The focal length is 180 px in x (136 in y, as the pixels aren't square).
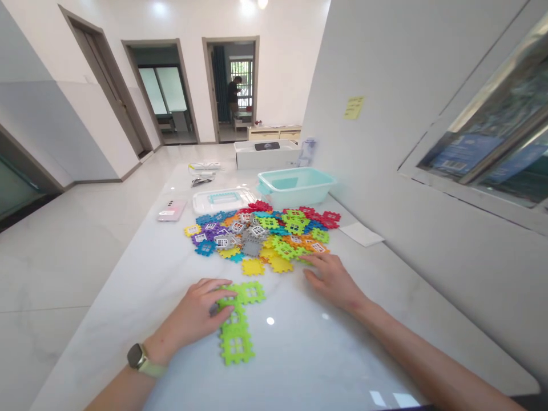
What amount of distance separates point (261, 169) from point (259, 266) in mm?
701

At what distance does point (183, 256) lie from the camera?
0.425m

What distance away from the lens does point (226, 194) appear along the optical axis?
0.705 meters

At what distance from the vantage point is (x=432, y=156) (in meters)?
0.454

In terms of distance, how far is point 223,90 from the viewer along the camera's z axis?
198.30 inches

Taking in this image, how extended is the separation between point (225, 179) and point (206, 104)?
3.462m

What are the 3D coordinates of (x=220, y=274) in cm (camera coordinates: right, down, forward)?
(-12.5, 21.4, 39.6)

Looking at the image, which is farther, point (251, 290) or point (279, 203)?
point (279, 203)

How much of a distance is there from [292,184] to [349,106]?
0.370 m

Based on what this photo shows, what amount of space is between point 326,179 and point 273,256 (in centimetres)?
44.3

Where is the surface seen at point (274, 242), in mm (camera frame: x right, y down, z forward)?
(-2, 130, 484)

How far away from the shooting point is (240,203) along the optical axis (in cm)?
65.4

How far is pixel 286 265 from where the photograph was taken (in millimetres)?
438

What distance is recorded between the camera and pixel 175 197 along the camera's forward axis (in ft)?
2.184

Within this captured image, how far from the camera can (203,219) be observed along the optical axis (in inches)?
21.64

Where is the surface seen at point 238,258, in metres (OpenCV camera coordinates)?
(-0.090, 0.177, 0.440)

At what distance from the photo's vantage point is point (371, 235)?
57.9cm

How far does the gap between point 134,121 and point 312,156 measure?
11.758ft

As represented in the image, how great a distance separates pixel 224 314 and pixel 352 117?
2.517 feet
